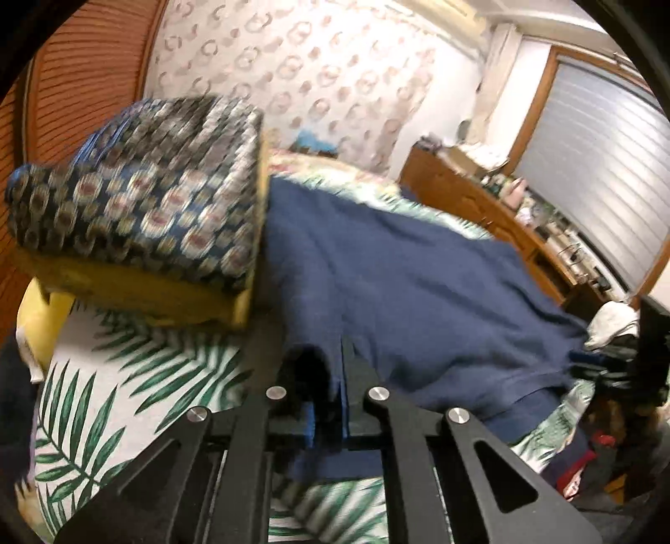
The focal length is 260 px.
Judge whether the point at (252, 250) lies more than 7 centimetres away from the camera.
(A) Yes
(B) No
(A) Yes
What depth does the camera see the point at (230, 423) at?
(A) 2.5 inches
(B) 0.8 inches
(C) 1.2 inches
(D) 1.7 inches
(A) 2.5 inches
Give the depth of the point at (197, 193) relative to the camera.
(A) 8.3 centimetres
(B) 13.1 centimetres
(B) 13.1 centimetres
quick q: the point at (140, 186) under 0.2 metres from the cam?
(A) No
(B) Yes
(B) Yes
